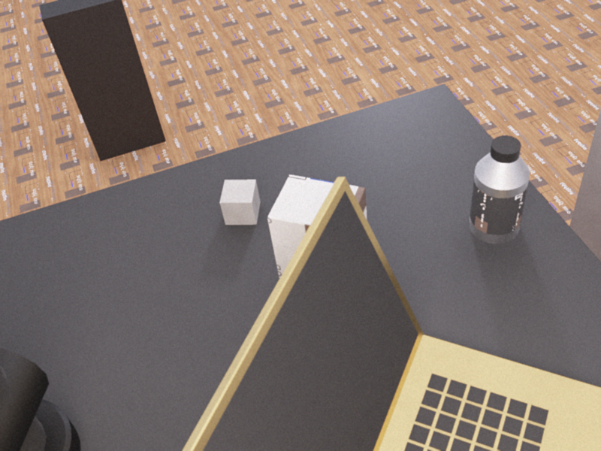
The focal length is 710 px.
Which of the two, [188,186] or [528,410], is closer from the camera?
[528,410]

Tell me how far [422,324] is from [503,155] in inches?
7.64

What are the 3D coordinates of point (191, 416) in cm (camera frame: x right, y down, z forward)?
(-10.8, 18.8, 69.7)

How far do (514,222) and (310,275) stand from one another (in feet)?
1.08

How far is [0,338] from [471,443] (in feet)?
1.69

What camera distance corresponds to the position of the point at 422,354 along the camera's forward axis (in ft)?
2.31

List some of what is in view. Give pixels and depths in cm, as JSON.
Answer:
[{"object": "bottle", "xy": [499, 192], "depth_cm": 74.7}, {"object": "block", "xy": [240, 202], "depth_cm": 83.8}]

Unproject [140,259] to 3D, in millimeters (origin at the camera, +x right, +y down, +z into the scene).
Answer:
(-191, 41, 844)

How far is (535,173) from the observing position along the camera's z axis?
2193 mm

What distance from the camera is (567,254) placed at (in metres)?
0.79

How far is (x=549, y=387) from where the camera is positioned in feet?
2.19

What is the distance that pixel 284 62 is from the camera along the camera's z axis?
273.7 centimetres

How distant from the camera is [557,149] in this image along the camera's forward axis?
2.26 m

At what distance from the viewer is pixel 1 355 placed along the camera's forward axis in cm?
60.2

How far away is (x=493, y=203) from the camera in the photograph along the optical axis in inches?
29.97

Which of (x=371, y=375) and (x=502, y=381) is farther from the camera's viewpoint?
(x=502, y=381)

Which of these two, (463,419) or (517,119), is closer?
(463,419)

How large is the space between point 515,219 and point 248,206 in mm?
307
